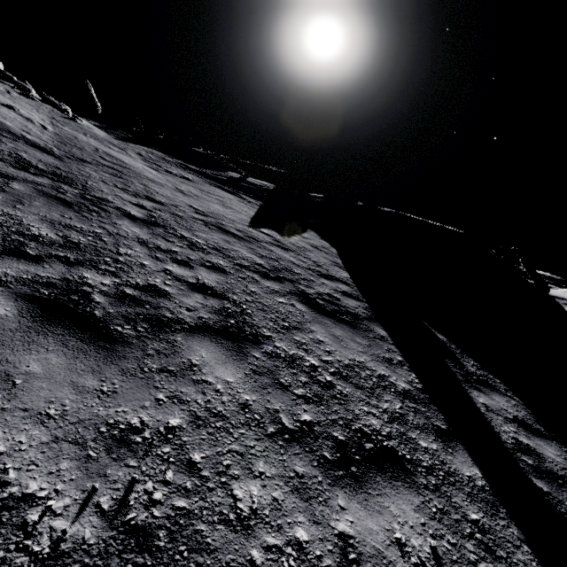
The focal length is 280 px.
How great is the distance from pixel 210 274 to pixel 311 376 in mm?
2718

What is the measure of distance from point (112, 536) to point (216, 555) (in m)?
0.60

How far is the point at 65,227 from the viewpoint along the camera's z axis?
468 cm

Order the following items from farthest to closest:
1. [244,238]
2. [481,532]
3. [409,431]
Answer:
1. [244,238]
2. [409,431]
3. [481,532]

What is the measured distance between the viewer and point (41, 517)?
1541mm

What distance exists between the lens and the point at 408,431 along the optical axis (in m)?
3.42

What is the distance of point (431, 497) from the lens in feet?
8.82

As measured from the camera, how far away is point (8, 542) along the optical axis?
142 cm

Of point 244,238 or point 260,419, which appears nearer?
point 260,419

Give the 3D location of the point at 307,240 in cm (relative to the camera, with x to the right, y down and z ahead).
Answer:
(103, -182, 1203)

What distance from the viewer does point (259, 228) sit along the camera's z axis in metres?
10.6

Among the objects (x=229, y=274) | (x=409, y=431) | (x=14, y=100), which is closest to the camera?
(x=409, y=431)

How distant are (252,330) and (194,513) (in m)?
2.37

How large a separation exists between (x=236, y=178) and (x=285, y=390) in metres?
24.7

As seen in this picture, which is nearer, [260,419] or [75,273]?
[260,419]

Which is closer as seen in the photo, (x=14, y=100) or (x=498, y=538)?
(x=498, y=538)

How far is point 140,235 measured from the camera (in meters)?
5.62

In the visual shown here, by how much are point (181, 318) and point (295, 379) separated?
165cm

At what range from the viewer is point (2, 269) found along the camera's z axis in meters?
3.16

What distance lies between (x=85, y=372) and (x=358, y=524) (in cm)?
253

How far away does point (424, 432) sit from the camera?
11.6 ft

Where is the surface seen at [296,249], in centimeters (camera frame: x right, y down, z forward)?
(44, -118, 980)

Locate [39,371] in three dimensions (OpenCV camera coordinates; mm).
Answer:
(-1954, 706, 2270)
